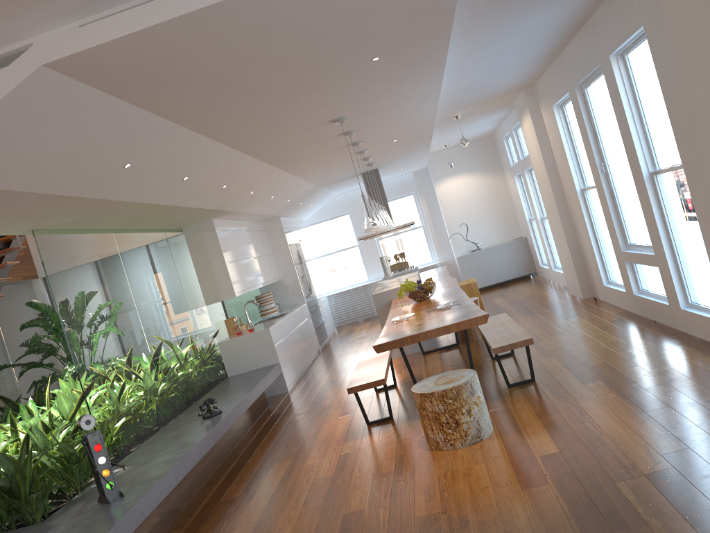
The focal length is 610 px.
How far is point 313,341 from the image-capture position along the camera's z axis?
379 inches

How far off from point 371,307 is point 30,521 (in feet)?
28.7

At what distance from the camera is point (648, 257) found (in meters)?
5.38

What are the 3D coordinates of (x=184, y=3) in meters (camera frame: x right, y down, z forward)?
(-0.67, -1.04, 2.43)

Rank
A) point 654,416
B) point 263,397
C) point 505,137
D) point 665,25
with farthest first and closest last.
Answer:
point 505,137
point 263,397
point 665,25
point 654,416

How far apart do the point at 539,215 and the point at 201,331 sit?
5532 mm

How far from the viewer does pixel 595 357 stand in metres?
5.11

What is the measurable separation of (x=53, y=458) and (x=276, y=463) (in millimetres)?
1606

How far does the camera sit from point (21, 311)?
7.93 metres

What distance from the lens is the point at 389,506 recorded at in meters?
3.46

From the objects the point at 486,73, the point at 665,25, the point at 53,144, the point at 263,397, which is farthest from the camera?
the point at 263,397

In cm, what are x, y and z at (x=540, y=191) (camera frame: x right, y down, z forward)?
(250, -102, 830)

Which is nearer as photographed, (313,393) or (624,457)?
(624,457)

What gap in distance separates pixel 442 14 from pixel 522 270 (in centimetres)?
835

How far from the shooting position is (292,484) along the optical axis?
427cm

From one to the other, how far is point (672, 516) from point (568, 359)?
110 inches

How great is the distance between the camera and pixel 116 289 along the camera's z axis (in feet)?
18.1

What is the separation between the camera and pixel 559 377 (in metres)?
4.84

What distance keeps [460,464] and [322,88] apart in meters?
2.57

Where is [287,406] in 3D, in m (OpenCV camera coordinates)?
(-0.74, 1.52, 6.70)

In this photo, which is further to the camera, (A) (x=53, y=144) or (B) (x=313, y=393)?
(B) (x=313, y=393)

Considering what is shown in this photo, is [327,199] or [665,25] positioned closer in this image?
[665,25]

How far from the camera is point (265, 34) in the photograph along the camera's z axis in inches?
113
